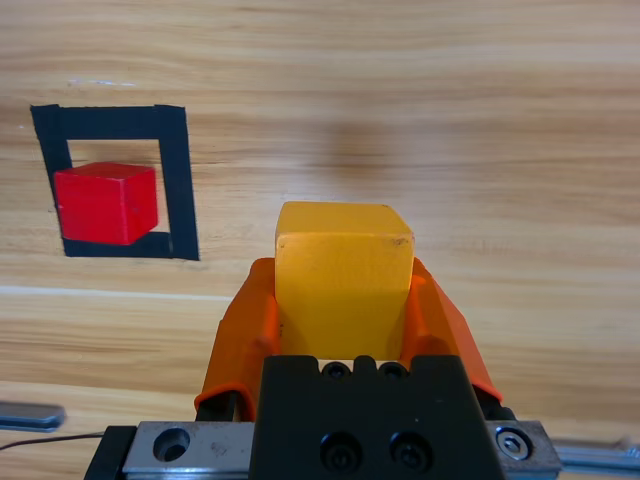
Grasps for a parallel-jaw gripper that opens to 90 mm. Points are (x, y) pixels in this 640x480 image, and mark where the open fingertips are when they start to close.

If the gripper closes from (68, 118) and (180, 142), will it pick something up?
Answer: No

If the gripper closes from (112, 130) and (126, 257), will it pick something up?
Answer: Yes

